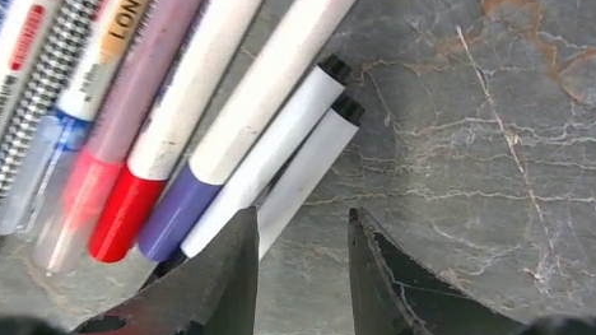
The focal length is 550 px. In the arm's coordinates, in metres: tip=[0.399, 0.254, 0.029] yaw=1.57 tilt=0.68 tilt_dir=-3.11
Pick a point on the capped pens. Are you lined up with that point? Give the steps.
Capped pens: at (206, 93)
Going straight down, the gripper lands at: (304, 207)
Gap right in the picture ≈ -0.027 m
Gap up in the picture ≈ 0.033 m
Picture right, in the arm's axes = (cos(yaw), sin(yaw)) = (cos(1.57), sin(1.57)) = (0.001, 1.000)
Picture up, in the arm's axes = (-sin(yaw), cos(yaw)) = (-1.000, 0.001)
Move = gap right × picture right + gap up × picture up = -0.027 × (0.001, 1.000) + 0.033 × (-1.000, 0.001) = (-0.033, -0.027) m
Target = tip + move = (0.399, 0.254) + (-0.033, -0.027) = (0.366, 0.227) m
Length of the move = √((-0.033)² + (-0.027)²) = 0.043 m
Lined up (within 0.02 m)? 0.043 ≥ 0.02, so no
